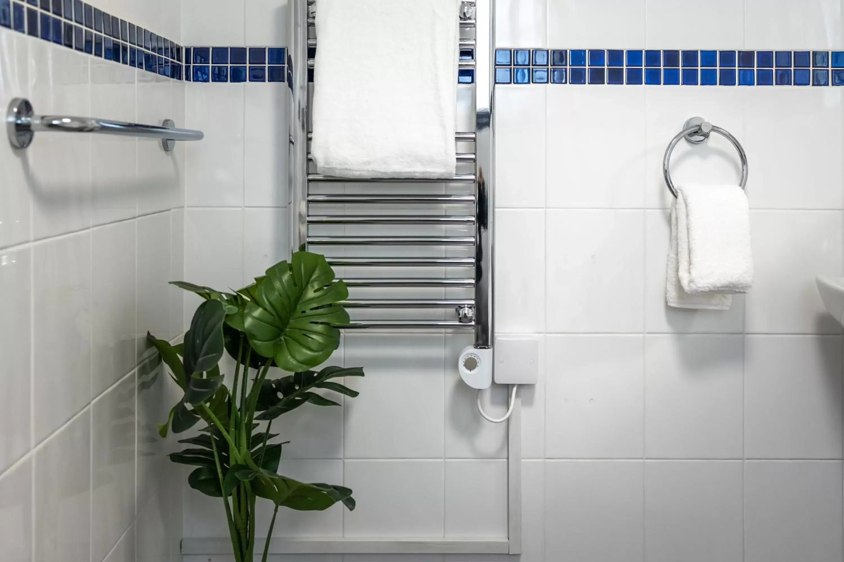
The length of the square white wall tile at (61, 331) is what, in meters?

Roughly 0.28 m.

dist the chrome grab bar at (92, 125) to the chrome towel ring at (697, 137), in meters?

Roughly 1.24 m.

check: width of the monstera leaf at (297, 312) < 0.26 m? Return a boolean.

True

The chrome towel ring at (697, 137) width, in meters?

Roughly 0.16 m.

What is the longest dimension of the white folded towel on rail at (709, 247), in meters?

Roughly 0.23 m.

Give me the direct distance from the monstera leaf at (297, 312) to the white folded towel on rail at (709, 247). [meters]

Roughly 0.79 m.

